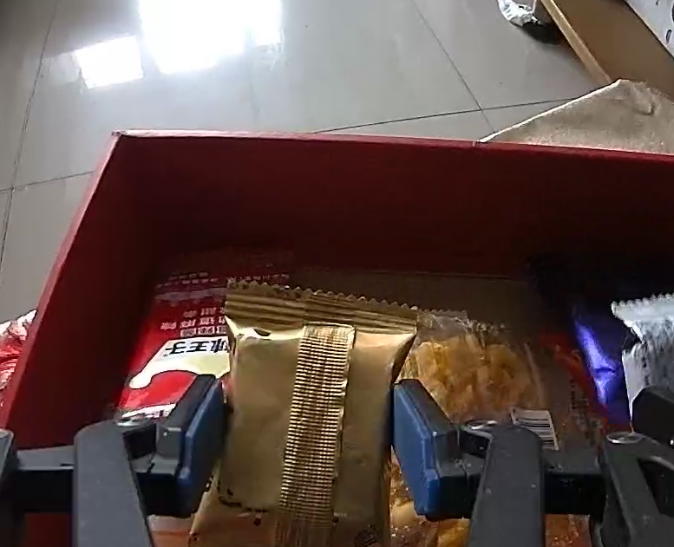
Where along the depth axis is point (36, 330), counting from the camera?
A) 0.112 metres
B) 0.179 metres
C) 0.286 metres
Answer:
B) 0.179 metres
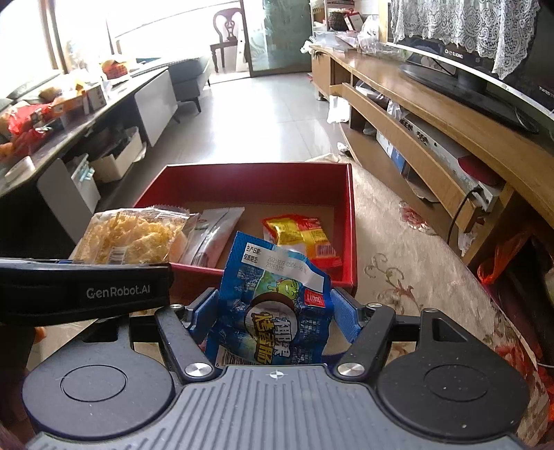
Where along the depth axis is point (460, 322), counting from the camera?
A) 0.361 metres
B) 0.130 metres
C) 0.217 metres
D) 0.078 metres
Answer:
C) 0.217 metres
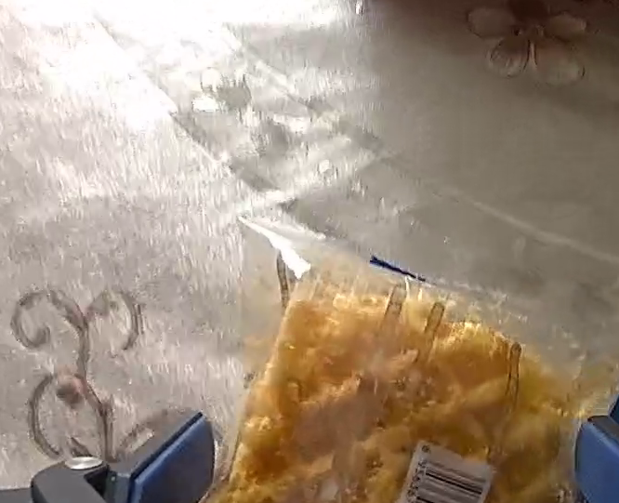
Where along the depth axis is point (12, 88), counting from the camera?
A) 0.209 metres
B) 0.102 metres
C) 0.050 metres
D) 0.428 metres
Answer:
A) 0.209 metres
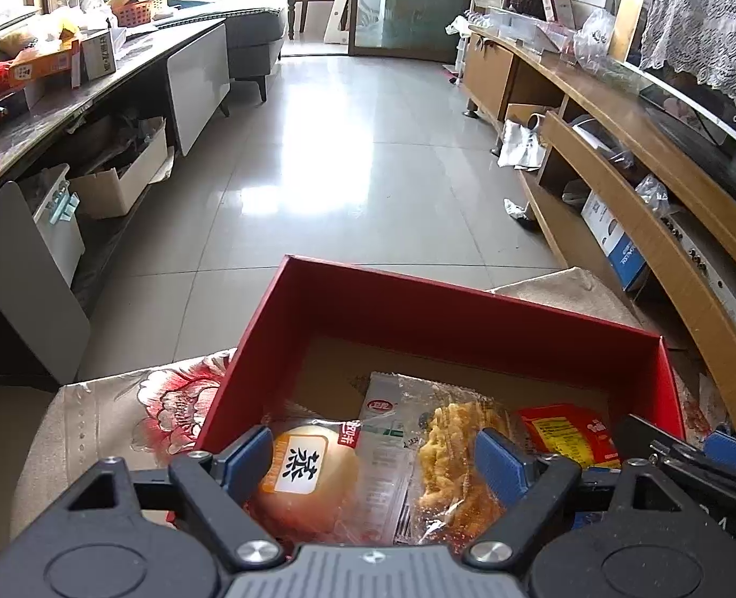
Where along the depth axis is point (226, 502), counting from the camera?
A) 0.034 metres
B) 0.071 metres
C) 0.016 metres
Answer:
B) 0.071 metres
